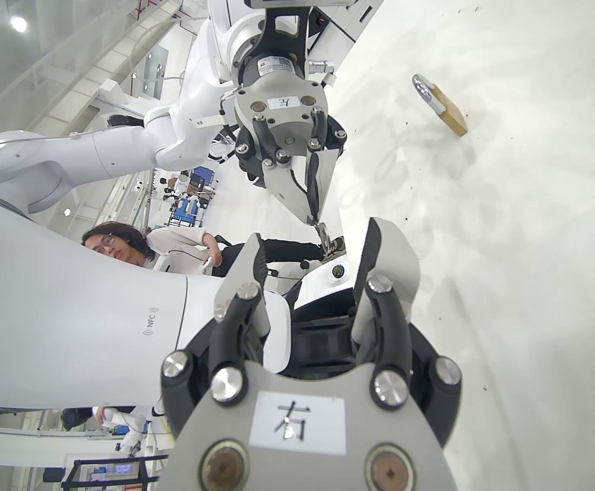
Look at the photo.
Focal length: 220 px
> Of the surface at x=242, y=226 and the brass padlock seen at x=446, y=109, which lies nearer to the camera?
[A] the brass padlock seen at x=446, y=109
[B] the surface at x=242, y=226
[A] the brass padlock seen at x=446, y=109
> What's the depth to the surface at x=84, y=100?
[A] 12 feet
[B] 22 feet
[A] 12 feet
> What depth would a depth sensor at the camera report for the surface at x=380, y=24?
1 foot
> How far away does the surface at x=178, y=23 sit from the point where this was shot?
[A] 8 feet
[B] 14 feet
[C] 3 feet
[D] 5 feet
[B] 14 feet
> Need to know the nearer one: the surface at x=468, y=301 or the surface at x=494, y=360.
[A] the surface at x=468, y=301
[B] the surface at x=494, y=360
[B] the surface at x=494, y=360
> How far back from the lens is the surface at x=161, y=59?
[A] 10 feet
[B] 5 feet
[C] 7 feet
[D] 15 feet
[D] 15 feet
> Estimate, in the real 3D scene, the distance from the surface at x=178, y=23 to the brass padlock seen at x=446, y=109.
[A] 21 feet
[B] 3 feet
[C] 11 feet
[D] 6 feet
[A] 21 feet
> Please estimate how far the surface at x=84, y=100 lies from the surface at x=242, y=226.
[A] 14 feet
[B] 7 feet
[A] 14 feet
